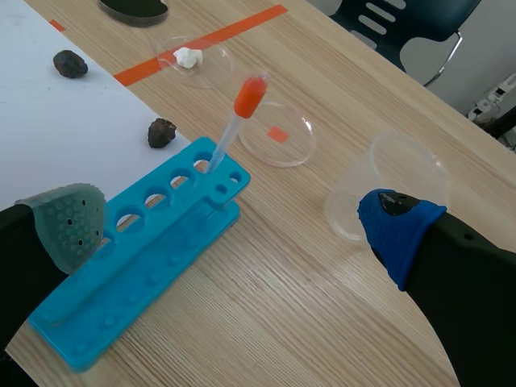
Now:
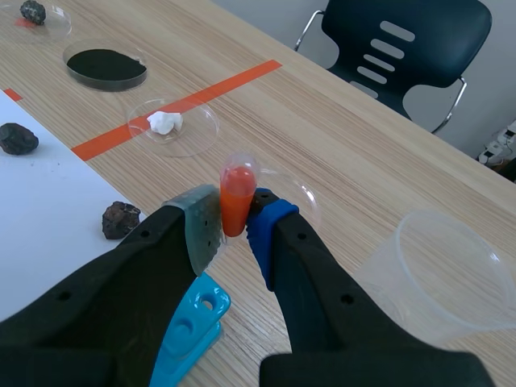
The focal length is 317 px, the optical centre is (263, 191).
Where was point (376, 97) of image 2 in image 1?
[375, 48]
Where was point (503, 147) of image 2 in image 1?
[492, 105]
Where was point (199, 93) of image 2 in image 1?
[215, 33]
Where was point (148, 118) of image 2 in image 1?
[174, 53]
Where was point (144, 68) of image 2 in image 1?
[166, 7]
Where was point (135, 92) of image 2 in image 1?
[160, 29]
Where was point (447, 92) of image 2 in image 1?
[443, 46]
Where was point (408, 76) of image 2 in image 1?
[407, 28]
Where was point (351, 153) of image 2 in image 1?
[345, 94]
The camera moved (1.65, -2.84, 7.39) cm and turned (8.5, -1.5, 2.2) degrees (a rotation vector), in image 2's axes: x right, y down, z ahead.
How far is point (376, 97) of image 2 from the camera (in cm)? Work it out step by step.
Same point in image 1: (375, 48)
Lens distortion: small
With the camera's turn undone = (375, 48) rotated by (-8.5, 1.5, -2.2) degrees = (374, 96)
Shift in x = 374 - 376 = -2 px, too small to triangulate
Depth ≈ 108.0 cm
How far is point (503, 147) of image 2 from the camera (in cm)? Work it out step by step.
Same point in image 1: (492, 105)
Lens distortion: small
With the camera's turn undone = (492, 105) rotated by (-8.5, 1.5, -2.2) degrees = (495, 144)
Shift in x = 495 - 503 = -8 px, too small to triangulate
Depth ≈ 146.3 cm
